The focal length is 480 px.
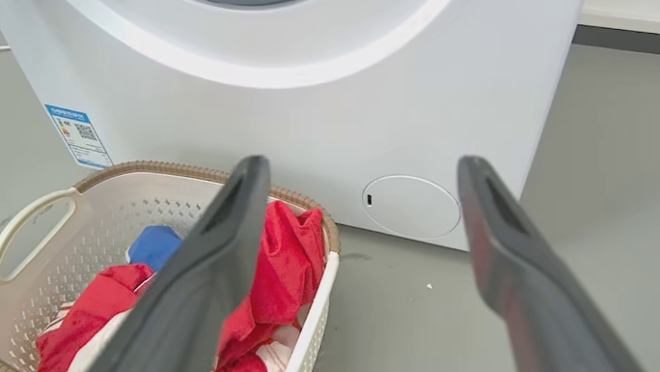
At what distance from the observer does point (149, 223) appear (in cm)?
58.7

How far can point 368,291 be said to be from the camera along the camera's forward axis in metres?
0.59

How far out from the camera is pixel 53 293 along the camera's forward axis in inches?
19.80

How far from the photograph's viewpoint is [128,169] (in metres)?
0.54

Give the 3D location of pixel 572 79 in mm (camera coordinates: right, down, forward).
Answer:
(452, -198, 852)

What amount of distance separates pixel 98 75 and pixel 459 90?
41.2cm

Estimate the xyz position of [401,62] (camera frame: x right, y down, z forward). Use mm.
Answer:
(63, -110, 411)

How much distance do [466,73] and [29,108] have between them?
840mm

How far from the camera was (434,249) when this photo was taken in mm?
624

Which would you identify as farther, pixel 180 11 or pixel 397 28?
pixel 180 11

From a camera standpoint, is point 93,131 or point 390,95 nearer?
point 390,95

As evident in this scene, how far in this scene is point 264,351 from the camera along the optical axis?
0.49 meters

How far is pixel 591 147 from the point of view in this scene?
2.420 ft

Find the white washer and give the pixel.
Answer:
[281, 80]

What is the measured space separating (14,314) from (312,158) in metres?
0.32

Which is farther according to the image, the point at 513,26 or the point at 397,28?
the point at 397,28

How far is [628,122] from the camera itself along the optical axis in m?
0.77

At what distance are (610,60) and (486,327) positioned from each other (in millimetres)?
655
